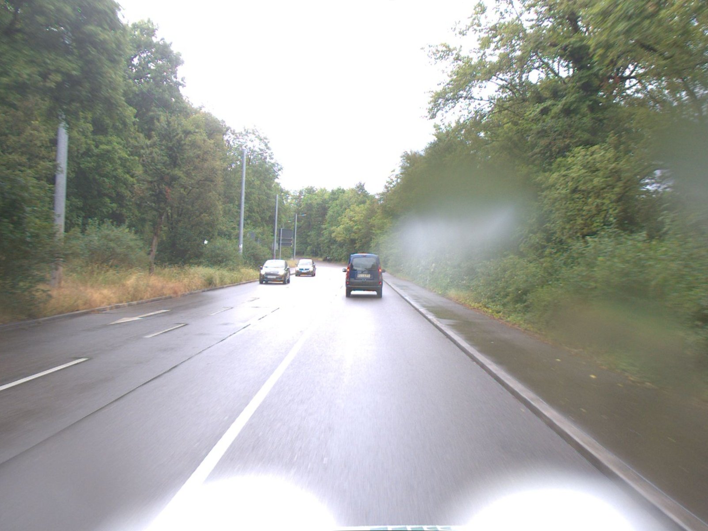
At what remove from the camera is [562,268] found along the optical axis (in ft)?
52.9

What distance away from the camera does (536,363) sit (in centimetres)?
1055

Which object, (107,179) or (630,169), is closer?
(630,169)

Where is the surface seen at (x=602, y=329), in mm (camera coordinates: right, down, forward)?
(4036, 989, 11436)

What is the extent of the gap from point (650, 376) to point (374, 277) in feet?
70.4

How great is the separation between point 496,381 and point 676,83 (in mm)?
7793

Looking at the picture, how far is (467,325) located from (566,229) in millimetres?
3122

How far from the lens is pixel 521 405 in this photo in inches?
311

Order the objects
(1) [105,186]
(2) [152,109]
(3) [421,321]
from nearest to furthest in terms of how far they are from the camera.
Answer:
(3) [421,321] → (1) [105,186] → (2) [152,109]

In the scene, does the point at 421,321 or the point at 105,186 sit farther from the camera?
the point at 105,186

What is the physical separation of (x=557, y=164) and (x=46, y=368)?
1242 cm

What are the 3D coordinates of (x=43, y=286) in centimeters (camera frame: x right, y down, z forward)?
(-865, 56, 2041)

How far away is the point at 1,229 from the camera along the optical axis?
14626mm

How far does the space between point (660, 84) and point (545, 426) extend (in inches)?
369

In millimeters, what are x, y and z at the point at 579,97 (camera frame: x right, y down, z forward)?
(6023, -4278, 18784)

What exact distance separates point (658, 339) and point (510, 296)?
965 centimetres

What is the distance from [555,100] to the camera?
62.0ft

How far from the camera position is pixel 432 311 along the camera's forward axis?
21.3 m

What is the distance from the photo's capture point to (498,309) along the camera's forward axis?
69.8ft

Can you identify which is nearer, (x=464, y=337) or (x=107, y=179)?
(x=464, y=337)

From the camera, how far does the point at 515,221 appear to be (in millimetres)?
19861

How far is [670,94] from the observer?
45.0ft

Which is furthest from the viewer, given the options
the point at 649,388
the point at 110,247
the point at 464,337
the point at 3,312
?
the point at 110,247
